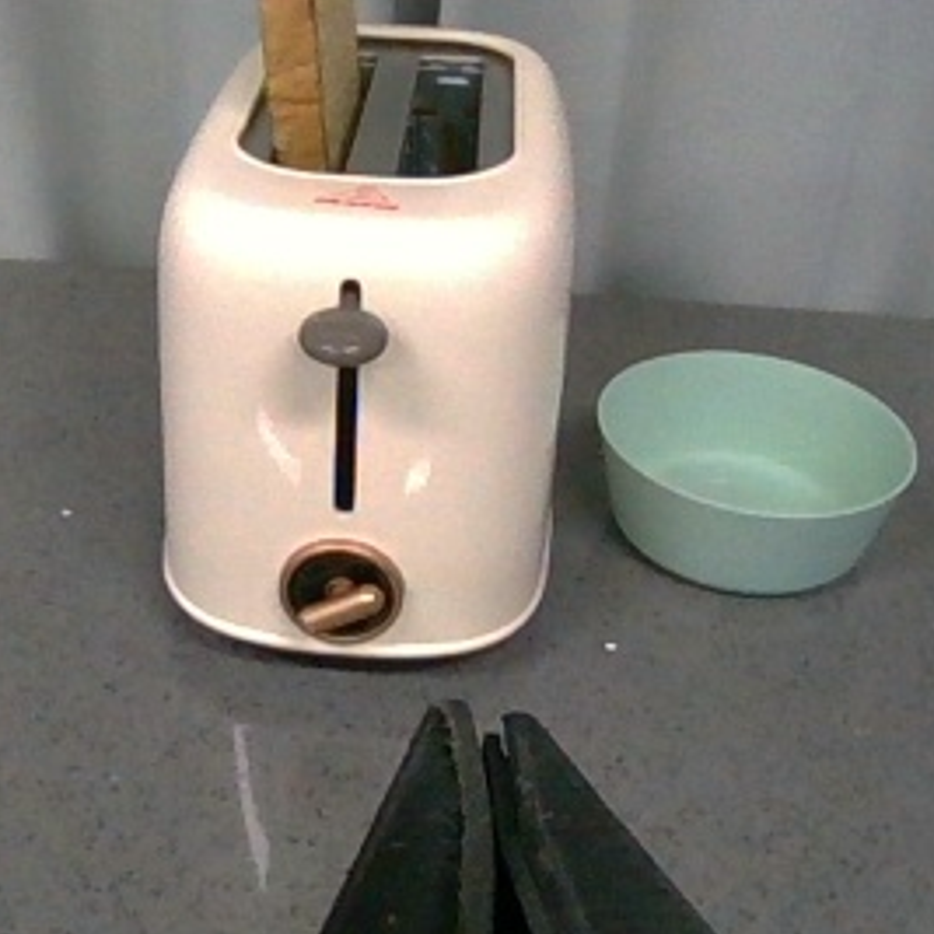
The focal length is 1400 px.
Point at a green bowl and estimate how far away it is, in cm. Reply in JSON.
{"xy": [757, 473], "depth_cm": 58.6}
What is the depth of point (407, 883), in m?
0.078
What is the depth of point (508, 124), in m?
0.473
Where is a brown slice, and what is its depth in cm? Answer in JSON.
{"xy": [309, 8], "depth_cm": 43.3}
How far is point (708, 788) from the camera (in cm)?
43.2
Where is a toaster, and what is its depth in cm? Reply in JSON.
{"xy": [362, 397], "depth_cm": 40.4}
